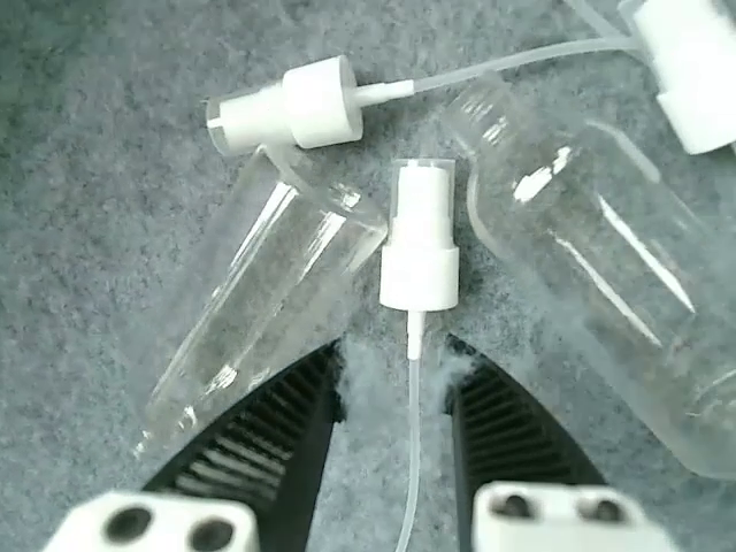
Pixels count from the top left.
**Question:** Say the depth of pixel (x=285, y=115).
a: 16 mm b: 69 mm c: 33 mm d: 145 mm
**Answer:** d

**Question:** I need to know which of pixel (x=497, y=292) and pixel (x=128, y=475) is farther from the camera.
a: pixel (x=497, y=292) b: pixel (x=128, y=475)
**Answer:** b

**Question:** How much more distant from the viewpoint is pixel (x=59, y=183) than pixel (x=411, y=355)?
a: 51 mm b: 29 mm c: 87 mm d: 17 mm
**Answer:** b

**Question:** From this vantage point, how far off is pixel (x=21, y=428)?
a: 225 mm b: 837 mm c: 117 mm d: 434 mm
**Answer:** a

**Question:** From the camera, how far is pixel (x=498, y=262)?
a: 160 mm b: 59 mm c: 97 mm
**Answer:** a

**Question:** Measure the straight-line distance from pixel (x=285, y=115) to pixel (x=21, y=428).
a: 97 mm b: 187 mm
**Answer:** b

